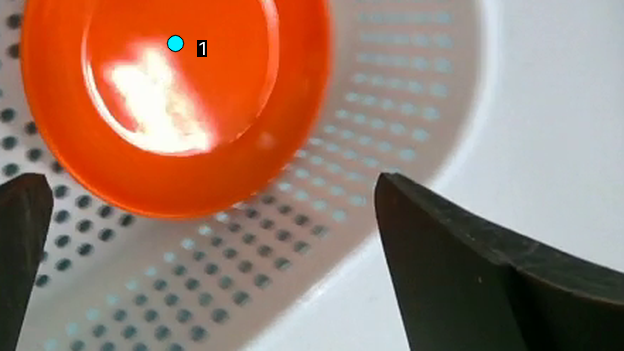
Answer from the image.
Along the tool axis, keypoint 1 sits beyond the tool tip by 4.1 inches.
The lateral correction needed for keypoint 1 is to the left.
